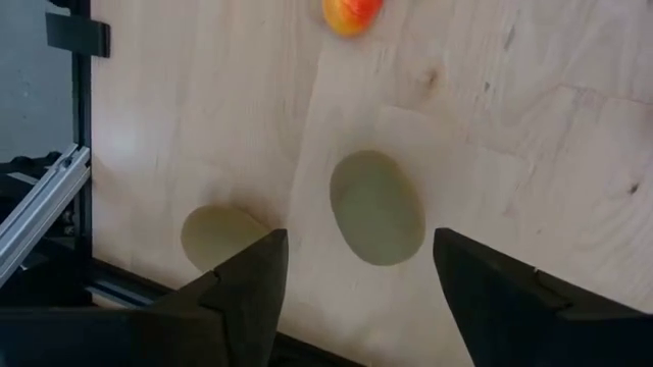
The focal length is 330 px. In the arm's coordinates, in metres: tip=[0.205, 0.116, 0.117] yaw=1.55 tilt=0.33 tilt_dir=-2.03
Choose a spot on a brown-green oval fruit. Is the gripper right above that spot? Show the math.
Brown-green oval fruit: at (378, 208)
Where the gripper would land: (394, 182)
Error right in the picture ≈ -0.007 m
Error up in the picture ≈ -0.014 m
Picture right, in the arm's axes = (cos(yaw), sin(yaw)) = (cos(1.55), sin(1.55)) = (0.021, 1.000)
Picture up, in the arm's axes = (-sin(yaw), cos(yaw)) = (-1.000, 0.021)
Move = error right * picture right + error up * picture up = -0.007 * (0.021, 1.000) + (-0.014) * (-1.000, 0.021) = (0.014, -0.007) m
New position = tip + move = (0.205, 0.116) + (0.014, -0.007) = (0.219, 0.109) m
Distance to move = sqrt(0.014^2 + (-0.007)^2) = 0.016 m
Lined up (within 0.02 m)? 0.016 < 0.02, so yes
